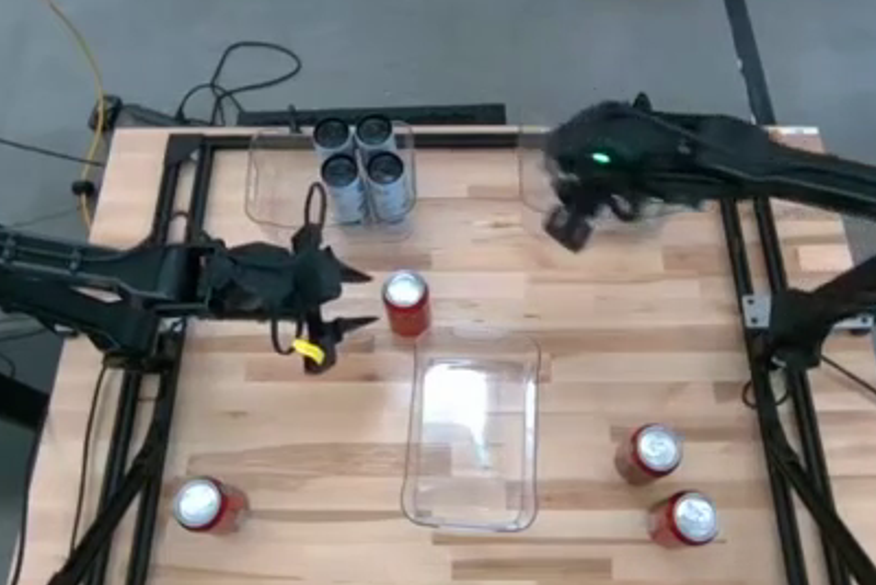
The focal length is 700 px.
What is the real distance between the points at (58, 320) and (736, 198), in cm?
78.6
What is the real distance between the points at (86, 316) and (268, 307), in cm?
25.0
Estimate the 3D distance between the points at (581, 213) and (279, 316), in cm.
36.8
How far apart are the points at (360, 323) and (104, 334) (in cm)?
32.6
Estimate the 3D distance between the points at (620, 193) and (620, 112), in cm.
11.8
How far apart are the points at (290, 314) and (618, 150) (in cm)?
41.8
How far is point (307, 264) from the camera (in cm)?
79.2
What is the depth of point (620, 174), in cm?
68.5
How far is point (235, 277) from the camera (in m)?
0.71
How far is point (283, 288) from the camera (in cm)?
80.7
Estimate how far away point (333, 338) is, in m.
0.81
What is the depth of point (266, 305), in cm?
79.5
